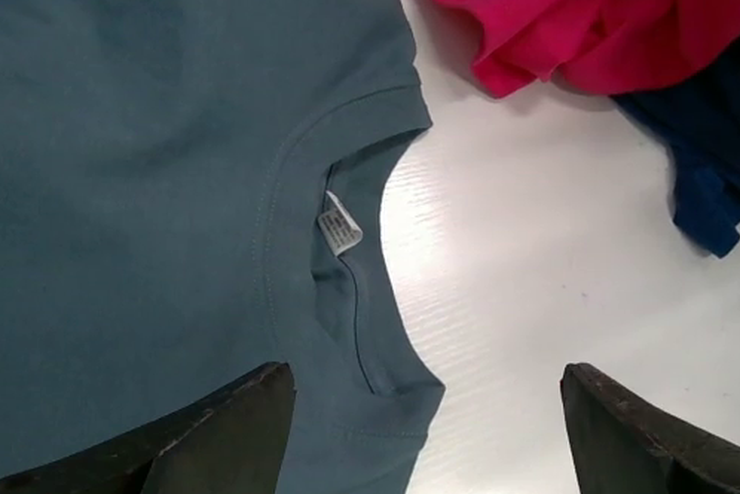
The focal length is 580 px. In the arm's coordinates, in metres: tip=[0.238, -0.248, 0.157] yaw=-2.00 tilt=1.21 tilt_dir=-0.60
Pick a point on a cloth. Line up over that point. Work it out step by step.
Cloth: at (171, 104)
Going straight down, the gripper lands at: (320, 419)
Gap right in the picture: about -0.075 m
Gap up in the picture: about 0.115 m
Picture right, in the arm's axes = (cos(yaw), sin(yaw)) = (cos(-2.00), sin(-2.00)) = (-0.416, -0.909)
Picture up, in the arm's axes = (-sin(yaw), cos(yaw)) = (0.909, -0.416)
Move = gap right * picture right + gap up * picture up = -0.075 * (-0.416, -0.909) + 0.115 * (0.909, -0.416) = (0.136, 0.020) m
Goal = tip + move = (0.238, -0.248) + (0.136, 0.020) = (0.374, -0.228) m
Length of the move = sqrt(0.136^2 + 0.020^2) = 0.137 m
Lined up before moving (within 0.02 m)? 0.137 >= 0.02, so no
